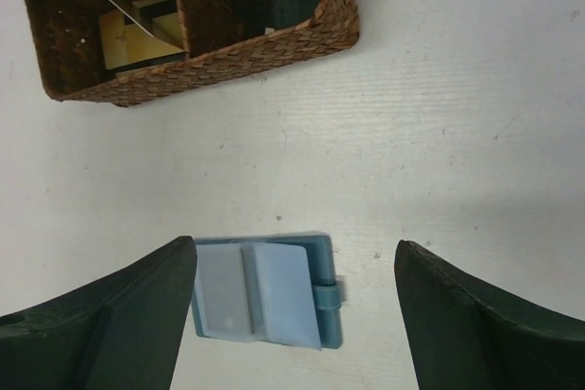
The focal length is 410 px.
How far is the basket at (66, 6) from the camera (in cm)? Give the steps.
Physical span ≈ 27.4 cm
Edges: (33, 37), (357, 37)
Span in the image = 357 - 33 = 324 px
Distance from the camera = focal length · physical span / span in the image = 410 · 27.4 / 324 = 34.7 cm
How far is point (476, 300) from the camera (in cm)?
8.7
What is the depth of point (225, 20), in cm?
34.6
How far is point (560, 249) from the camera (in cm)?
29.5
